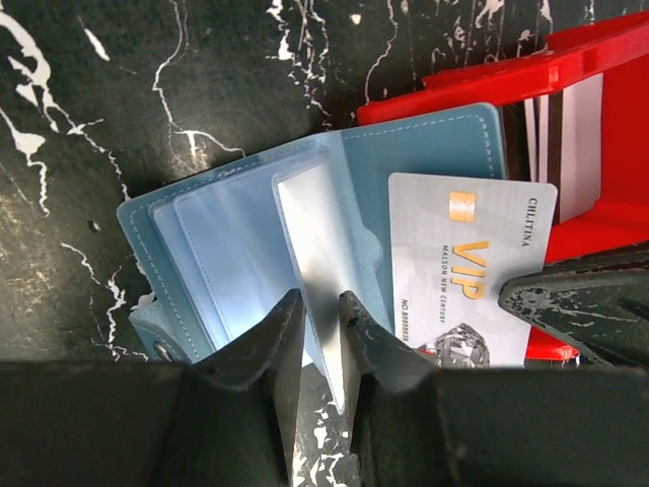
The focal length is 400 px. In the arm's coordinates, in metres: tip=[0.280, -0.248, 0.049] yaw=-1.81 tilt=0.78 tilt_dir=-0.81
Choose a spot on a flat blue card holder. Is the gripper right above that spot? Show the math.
Flat blue card holder: pixel (194, 255)
Going straight down, the gripper lands at: (320, 298)
Offset right in the image ≈ -0.041 m
Offset up in the image ≈ 0.015 m
Image right, in the arm's axes = (cos(yaw), sin(yaw)) = (cos(-1.81), sin(-1.81)) = (-0.237, -0.972)
Image up, in the arm's axes = (-sin(yaw), cos(yaw)) = (0.972, -0.237)
Move = offset right · image right + offset up · image up = -0.041 · (-0.237, -0.972) + 0.015 · (0.972, -0.237) = (0.024, 0.036) m
New position = tip + move = (0.280, -0.248) + (0.024, 0.036) = (0.304, -0.212) m
Length of the move = √(0.024² + 0.036²) = 0.043 m
Lined up (within 0.02 m)? 0.043 ≥ 0.02, so no
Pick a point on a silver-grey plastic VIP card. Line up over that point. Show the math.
Silver-grey plastic VIP card: pixel (451, 264)
Going straight down, the gripper lands at: (320, 298)
Offset right in the image ≈ 0.044 m
Offset up in the image ≈ 0.013 m
Image right, in the arm's axes = (cos(yaw), sin(yaw)) = (cos(-1.81), sin(-1.81)) = (-0.237, -0.972)
Image up, in the arm's axes = (-sin(yaw), cos(yaw)) = (0.972, -0.237)
Move = offset right · image right + offset up · image up = 0.044 · (-0.237, -0.972) + 0.013 · (0.972, -0.237) = (0.002, -0.046) m
New position = tip + move = (0.280, -0.248) + (0.002, -0.046) = (0.282, -0.294) m
Length of the move = √(0.002² + (-0.046)²) = 0.046 m
Lined up to begin with (within 0.02 m)? 0.046 ≥ 0.02, so no
